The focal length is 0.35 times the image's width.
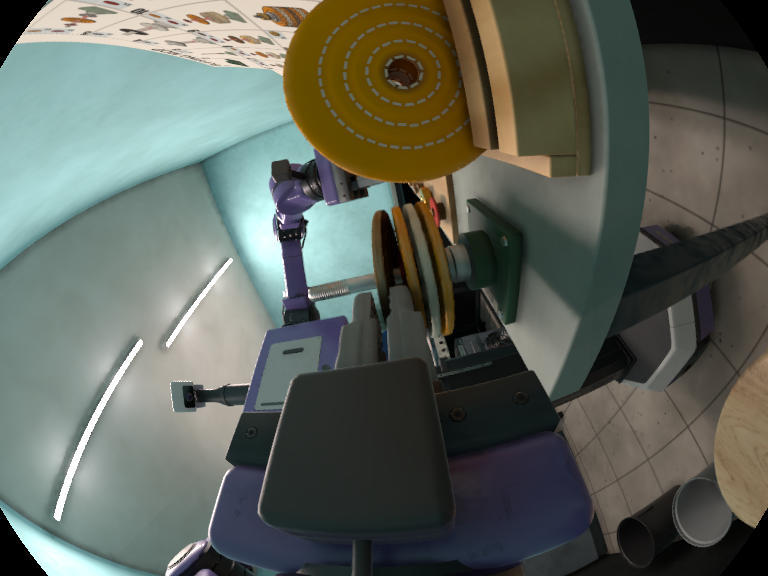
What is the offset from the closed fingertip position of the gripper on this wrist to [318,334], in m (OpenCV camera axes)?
(-0.164, 0.104, 0.488)

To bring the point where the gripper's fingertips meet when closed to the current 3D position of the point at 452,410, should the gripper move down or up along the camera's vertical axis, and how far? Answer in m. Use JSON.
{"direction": "down", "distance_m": 0.020}

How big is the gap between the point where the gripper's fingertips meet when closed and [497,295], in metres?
0.086

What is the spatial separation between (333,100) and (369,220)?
7.940 ft

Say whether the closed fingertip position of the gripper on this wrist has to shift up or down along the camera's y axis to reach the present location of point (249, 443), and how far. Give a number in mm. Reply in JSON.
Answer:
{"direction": "down", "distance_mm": 34}

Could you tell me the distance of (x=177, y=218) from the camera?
1634 millimetres

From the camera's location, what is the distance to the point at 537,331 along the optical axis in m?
0.145

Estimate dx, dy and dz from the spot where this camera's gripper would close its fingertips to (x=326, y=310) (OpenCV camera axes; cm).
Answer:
(-65.7, 24.4, 283.1)

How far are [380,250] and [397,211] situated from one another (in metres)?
0.034

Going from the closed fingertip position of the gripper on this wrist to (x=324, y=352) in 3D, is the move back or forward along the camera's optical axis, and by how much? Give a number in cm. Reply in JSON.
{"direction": "forward", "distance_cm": 43.6}

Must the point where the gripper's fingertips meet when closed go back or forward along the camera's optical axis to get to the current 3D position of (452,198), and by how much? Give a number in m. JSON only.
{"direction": "forward", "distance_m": 0.113}

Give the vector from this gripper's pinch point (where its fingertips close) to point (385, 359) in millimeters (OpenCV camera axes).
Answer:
(0, 24, -24)

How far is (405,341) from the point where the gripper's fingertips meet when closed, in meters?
0.053

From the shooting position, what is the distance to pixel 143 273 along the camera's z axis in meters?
1.245

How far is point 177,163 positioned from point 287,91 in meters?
2.119

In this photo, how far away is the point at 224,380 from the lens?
188.4 centimetres

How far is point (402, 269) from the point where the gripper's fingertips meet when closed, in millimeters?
34

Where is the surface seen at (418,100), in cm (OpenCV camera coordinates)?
(1.4, -7.7, 9.0)

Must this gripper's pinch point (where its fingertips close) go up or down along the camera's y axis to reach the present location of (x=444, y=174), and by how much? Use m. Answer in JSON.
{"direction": "up", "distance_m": 0.062}

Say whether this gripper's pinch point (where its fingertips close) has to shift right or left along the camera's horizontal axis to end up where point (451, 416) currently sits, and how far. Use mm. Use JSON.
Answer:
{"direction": "right", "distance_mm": 17}
